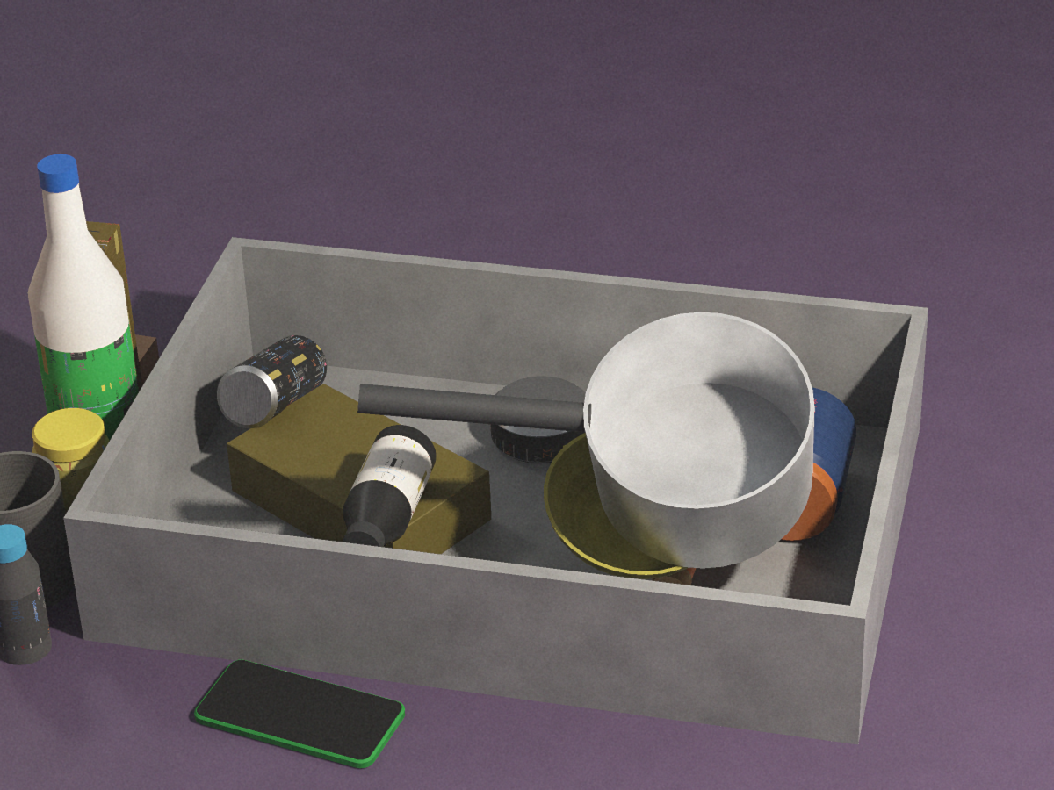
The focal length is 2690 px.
**How far is the bottle at x=388, y=486 from where the picture was taken?**
2.05 m.

**How far is the bottle at x=388, y=486 located from the pot at x=673, y=434?**
0.22 m.

**What's the range from the camera to the box at x=328, y=463?**
2.16 m.

**What's the z-distance of the pot at x=673, y=434 from the camera?**
2.07 m.

**Estimate the real-world distance between the point at x=835, y=650 and the box at x=328, y=463.**
0.48 m.

**depth of the phone at x=300, y=714**
1.99 m.

**Compare the depth of the point at x=451, y=125 and the point at x=834, y=610. Which is farther?**
The point at x=451, y=125.

